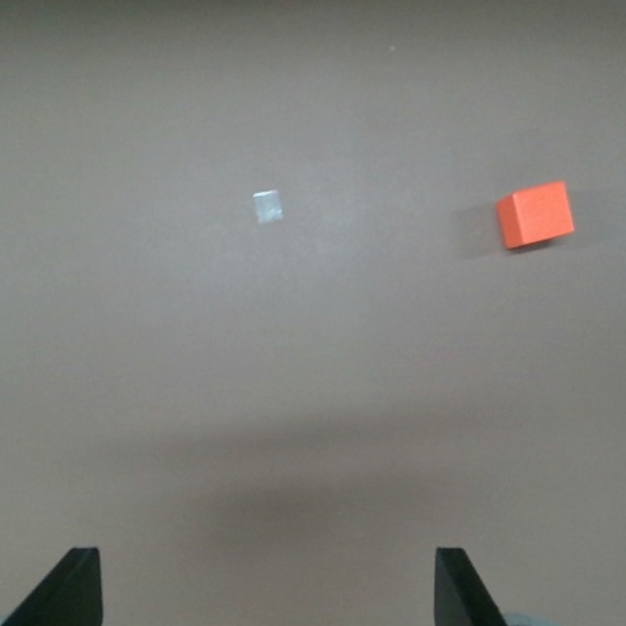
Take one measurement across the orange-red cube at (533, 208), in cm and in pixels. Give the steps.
True size ≈ 4.9 cm
Edge pixels: (529, 189), (541, 240)
Size in pixels = √((541 − 529)² + (240 − 189)²) = 52 px
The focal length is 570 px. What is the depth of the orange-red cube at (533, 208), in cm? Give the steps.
Distance = focal length × true size / size in pixels = 570 × 4.9 / 52 = 53.7 cm
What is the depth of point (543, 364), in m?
0.58
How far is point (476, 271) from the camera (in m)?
0.57
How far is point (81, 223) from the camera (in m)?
0.57
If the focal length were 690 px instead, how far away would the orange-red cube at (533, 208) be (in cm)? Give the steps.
Distance = focal length × true size / size in pixels = 690 × 4.9 / 52 = 65.0 cm
